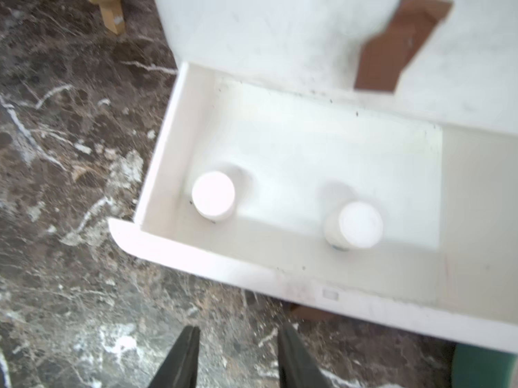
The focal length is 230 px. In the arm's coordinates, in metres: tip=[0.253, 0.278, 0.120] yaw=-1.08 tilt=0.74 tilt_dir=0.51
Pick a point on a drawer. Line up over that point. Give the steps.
Drawer: pixel (300, 282)
Spot straight below the gripper: (237, 306)
Error right in the image ≈ 0.037 m
Error up in the image ≈ 0.021 m
Image right, in the arm's axes = (cos(yaw), sin(yaw)) = (cos(-1.08), sin(-1.08)) = (0.471, -0.882)
Image up, in the arm's axes = (-sin(yaw), cos(yaw)) = (0.882, 0.471)
Move = error right · image right + error up · image up = 0.037 · (0.471, -0.882) + 0.021 · (0.882, 0.471) = (0.036, -0.023) m
Goal = tip + move = (0.253, 0.278) + (0.036, -0.023) = (0.289, 0.255) m
Length of the move = √(0.036² + (-0.023)²) = 0.043 m
Already lined up (within 0.02 m)? 0.043 ≥ 0.02, so no
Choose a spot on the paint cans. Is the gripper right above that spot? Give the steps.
Paint cans: pixel (214, 194)
Spot straight below the gripper: (237, 306)
Error right in the image ≈ -0.018 m
Error up in the image ≈ 0.079 m
Image right, in the arm's axes = (cos(yaw), sin(yaw)) = (cos(-1.08), sin(-1.08)) = (0.471, -0.882)
Image up, in the arm's axes = (-sin(yaw), cos(yaw)) = (0.882, 0.471)
Move = error right · image right + error up · image up = -0.018 · (0.471, -0.882) + 0.079 · (0.882, 0.471) = (0.061, 0.053) m
Goal = tip + move = (0.253, 0.278) + (0.061, 0.053) = (0.314, 0.331) m
Length of the move = √(0.061² + 0.053²) = 0.081 m
Lined up (within 0.02 m)? 0.081 ≥ 0.02, so no
